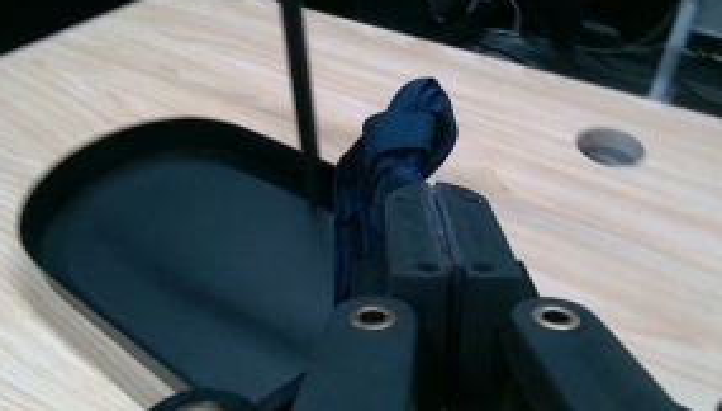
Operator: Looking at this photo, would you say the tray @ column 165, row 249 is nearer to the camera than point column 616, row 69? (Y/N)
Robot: Y.
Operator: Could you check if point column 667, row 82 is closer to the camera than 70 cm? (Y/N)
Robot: N.
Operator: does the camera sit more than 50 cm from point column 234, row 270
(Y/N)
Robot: N.
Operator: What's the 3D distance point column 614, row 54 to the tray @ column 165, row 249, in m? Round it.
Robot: 1.80 m.
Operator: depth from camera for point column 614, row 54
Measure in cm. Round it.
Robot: 178 cm.
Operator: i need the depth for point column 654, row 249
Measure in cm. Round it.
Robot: 32 cm.
